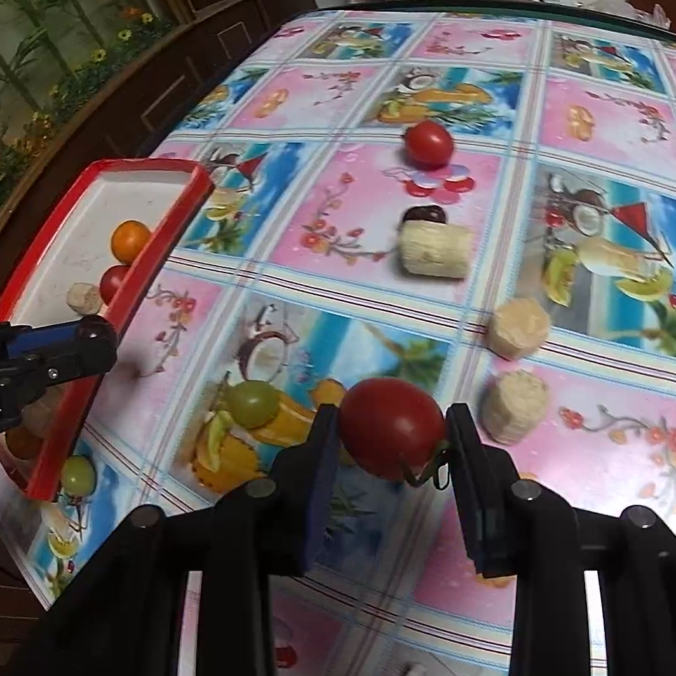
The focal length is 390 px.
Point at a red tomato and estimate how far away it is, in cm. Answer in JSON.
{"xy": [391, 436], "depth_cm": 10.5}
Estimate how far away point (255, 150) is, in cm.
31.4
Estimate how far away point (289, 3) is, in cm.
113.7
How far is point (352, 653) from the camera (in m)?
0.128
